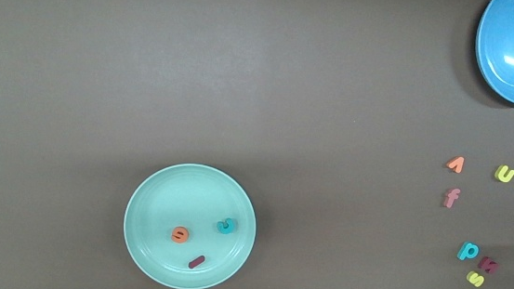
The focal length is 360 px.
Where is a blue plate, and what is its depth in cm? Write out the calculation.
Location: (194, 197)
Endpoints: (124, 226), (255, 226)
Size in the image = 255 - 124 = 131 px
Physical size ≈ 19.7 cm
Distance = focal length * physical size / size in the image = 360 * 19.7 / 131 = 54.1 cm
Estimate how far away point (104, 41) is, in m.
0.515
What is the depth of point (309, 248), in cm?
57.8
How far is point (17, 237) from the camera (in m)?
0.555
